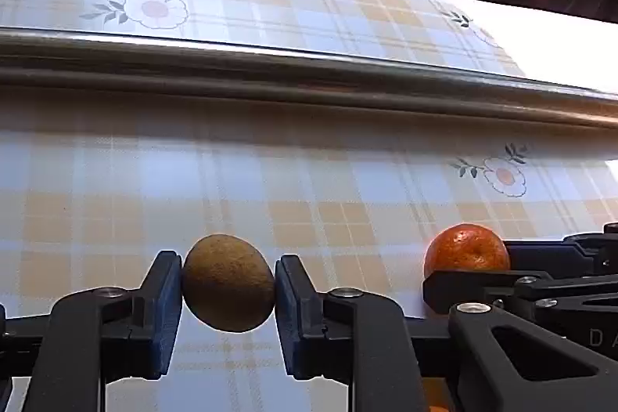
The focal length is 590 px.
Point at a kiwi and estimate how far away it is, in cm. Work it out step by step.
Location: (228, 282)
Edges: (228, 234), (228, 331)
Size in the image = 331 - 234 = 97 px
Actual size ≈ 2.4 cm
Depth = focal length × actual size / size in the image = 590 × 2.4 / 97 = 14.6 cm
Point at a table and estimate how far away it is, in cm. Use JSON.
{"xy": [1, 163], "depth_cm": 24.0}
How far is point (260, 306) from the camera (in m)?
0.135
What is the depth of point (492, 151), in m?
0.323
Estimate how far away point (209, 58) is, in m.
0.280
